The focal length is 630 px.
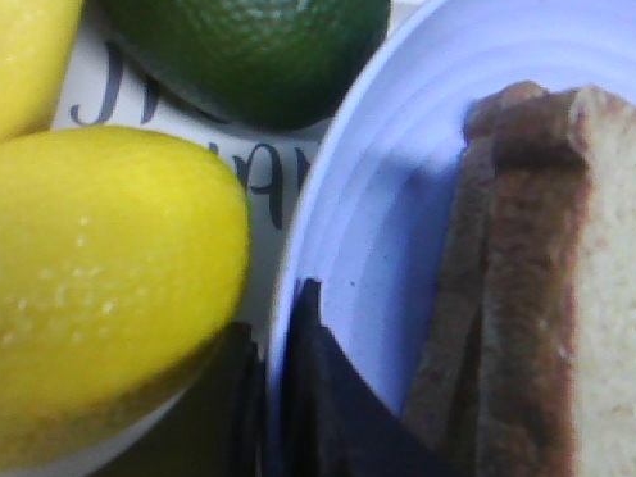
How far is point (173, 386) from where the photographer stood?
4.61 inches

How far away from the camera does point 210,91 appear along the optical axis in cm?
15.6

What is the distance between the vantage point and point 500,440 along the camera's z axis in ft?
0.40

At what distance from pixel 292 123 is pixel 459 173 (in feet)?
0.16

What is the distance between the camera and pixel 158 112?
0.614 feet

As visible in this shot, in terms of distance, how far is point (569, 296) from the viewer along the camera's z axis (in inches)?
4.96

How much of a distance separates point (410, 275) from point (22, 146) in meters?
0.11

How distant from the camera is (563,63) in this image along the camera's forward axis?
193 mm

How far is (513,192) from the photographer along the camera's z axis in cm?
13.9

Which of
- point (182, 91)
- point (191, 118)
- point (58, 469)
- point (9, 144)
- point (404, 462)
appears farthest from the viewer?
point (191, 118)

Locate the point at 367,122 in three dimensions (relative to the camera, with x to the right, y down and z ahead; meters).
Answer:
(0.012, -0.029, 0.157)

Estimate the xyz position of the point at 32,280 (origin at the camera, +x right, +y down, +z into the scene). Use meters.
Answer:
(-0.046, 0.007, 0.100)

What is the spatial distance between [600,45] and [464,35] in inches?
2.13

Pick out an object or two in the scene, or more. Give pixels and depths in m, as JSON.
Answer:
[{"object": "sandwich", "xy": [527, 335], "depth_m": 0.126}, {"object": "green avocado", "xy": [246, 26], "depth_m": 0.146}]

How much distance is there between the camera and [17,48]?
116mm

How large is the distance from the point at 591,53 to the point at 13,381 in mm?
178

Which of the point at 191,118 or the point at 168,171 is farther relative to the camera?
the point at 191,118

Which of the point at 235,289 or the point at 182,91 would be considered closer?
the point at 235,289
